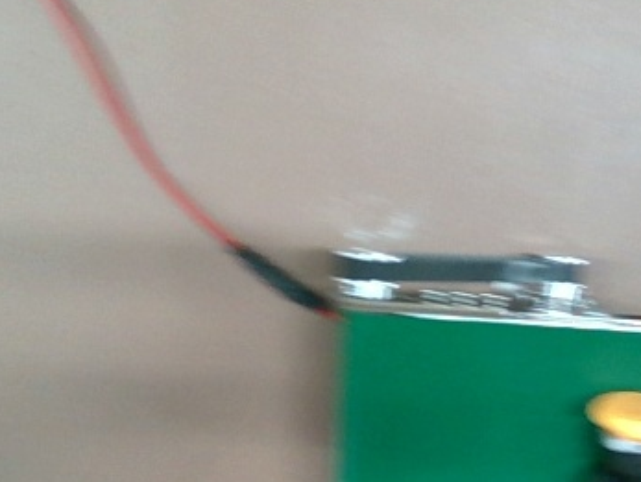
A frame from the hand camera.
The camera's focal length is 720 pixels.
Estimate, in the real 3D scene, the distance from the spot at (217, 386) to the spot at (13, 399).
4.8 inches
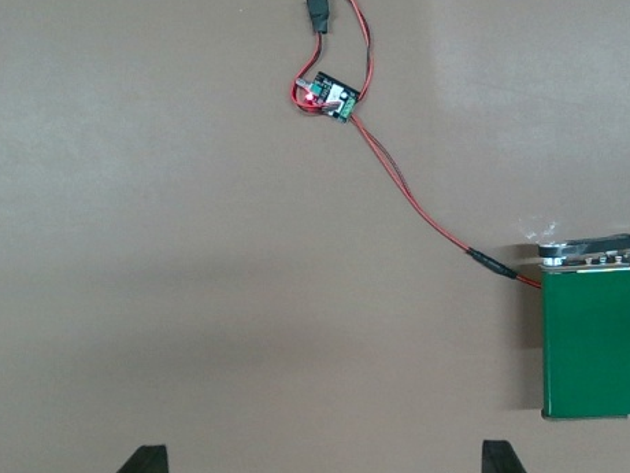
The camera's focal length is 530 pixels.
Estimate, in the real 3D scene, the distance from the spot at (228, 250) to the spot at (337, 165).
6.0 inches
